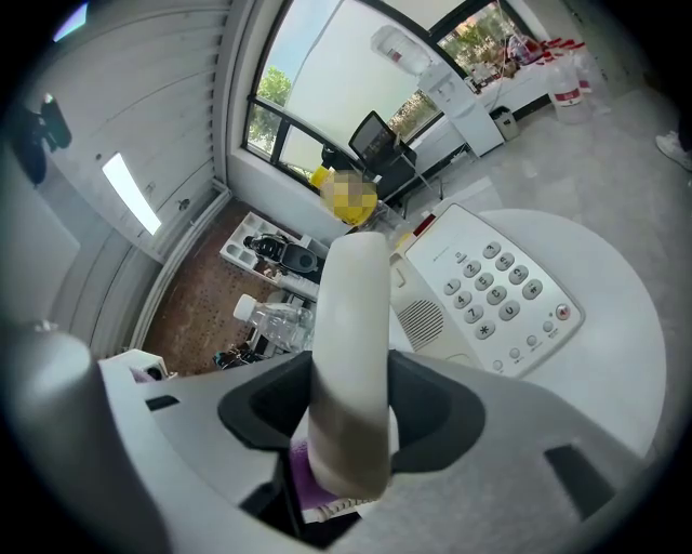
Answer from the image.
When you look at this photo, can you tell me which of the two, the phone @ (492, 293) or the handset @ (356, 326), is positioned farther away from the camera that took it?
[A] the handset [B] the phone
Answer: [B]
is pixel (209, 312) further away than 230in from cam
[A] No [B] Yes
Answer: [A]
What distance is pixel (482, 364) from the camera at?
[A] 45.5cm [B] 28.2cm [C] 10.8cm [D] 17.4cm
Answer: [C]
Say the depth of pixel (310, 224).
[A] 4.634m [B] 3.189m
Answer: [B]
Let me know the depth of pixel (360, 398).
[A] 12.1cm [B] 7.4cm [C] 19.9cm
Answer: [B]
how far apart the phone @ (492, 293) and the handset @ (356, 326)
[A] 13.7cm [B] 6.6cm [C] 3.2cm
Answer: [A]
